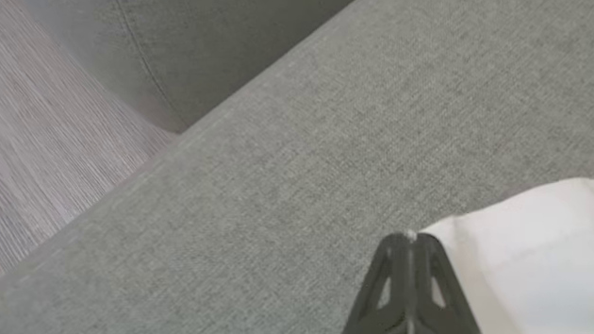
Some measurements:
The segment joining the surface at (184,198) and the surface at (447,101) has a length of 87 mm.
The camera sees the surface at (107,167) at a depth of 562 mm.
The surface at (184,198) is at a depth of 150 mm.
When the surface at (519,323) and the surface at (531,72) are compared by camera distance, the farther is the surface at (531,72).
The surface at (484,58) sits 148 mm from the camera.
